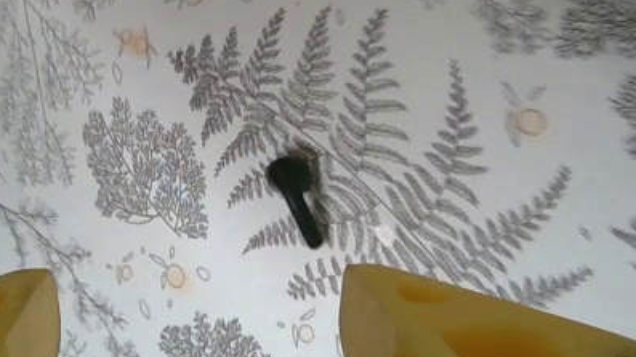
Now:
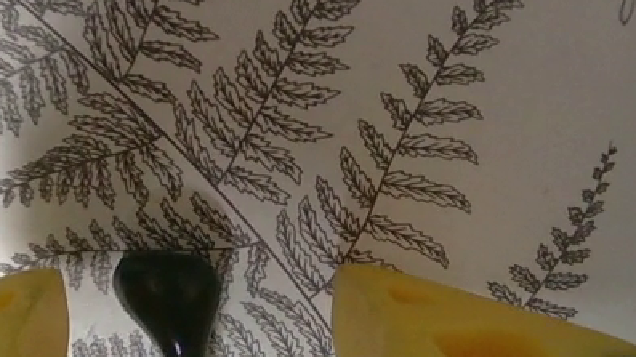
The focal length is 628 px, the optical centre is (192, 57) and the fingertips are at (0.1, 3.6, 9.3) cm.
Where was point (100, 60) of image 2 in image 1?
[247, 90]
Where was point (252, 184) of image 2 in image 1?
[314, 125]
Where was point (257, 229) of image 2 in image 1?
[323, 146]
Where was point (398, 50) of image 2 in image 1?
[349, 50]
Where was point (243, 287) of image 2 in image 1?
[326, 177]
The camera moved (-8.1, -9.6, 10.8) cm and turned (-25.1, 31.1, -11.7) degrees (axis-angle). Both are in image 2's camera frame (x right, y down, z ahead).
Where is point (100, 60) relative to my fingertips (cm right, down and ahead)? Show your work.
Match in image 1: (247, 90)
Lens distortion: small
Without the rotation = (247, 90) rotated by (25.1, -31.1, 11.7) degrees = (-106, -245)
Parallax in y = -245 - 60 = -305 px
Pixels from centre = -245 - 57 = -302 px
Depth = (focal length * move down - pixels from centre * move ahead) / parallax = (628 * (-9.6) - (-302) * 10.8) / (-305) = (-6028.8 - (-3261.6)) / (-305) = -2767.2 / (-305) = 9.1 cm
Right of the camera = (x - centre x) * depth / focal length = (100 - 192) * 9.1 / 628 = -1.3 cm
Down from the camera = (y - centre y) * depth / focal length = (60 - 57) * 9.1 / 628 = 0.0 cm
Offset = (right, down, depth) - fingertips = (-1.3, 0.0, 9.1) - (0.1, 3.6, 9.3) = (-1.4, -3.6, -0.2) cm
Between the fingers? no
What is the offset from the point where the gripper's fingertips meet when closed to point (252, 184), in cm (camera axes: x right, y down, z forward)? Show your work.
Match in image 1: (314, 125)
Lens distortion: small
Without the rotation = (314, 125) rotated by (25.1, -31.1, 11.7) degrees = (-31, -180)
Parallax in y = -180 - 184 = -364 px
Pixels from centre = -180 - 57 = -237 px
Depth = (focal length * move down - pixels from centre * move ahead) / parallax = (628 * (-9.6) - (-237) * 10.8) / (-364) = (-6028.8 - (-2559.6)) / (-364) = -3469.2 / (-364) = 9.5 cm
Right of the camera = (x - centre x) * depth / focal length = (252 - 192) * 9.5 / 628 = 0.9 cm
Down from the camera = (y - centre y) * depth / focal length = (184 - 57) * 9.5 / 628 = 1.9 cm
Offset = (right, down, depth) - fingertips = (0.9, 1.9, 9.5) - (0.1, 3.6, 9.3) = (0.8, -1.7, 0.2) cm
Between the fingers? maybe
